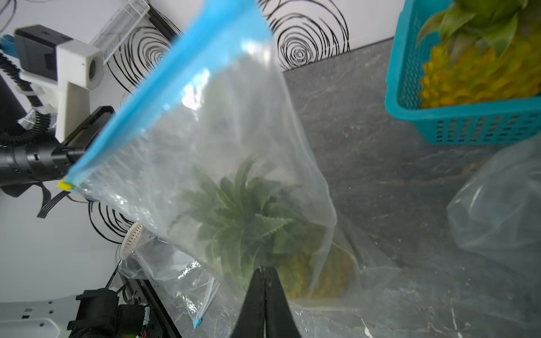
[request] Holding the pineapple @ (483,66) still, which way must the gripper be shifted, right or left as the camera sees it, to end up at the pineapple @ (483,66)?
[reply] right
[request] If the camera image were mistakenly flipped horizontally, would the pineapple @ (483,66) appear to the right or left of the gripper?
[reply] left
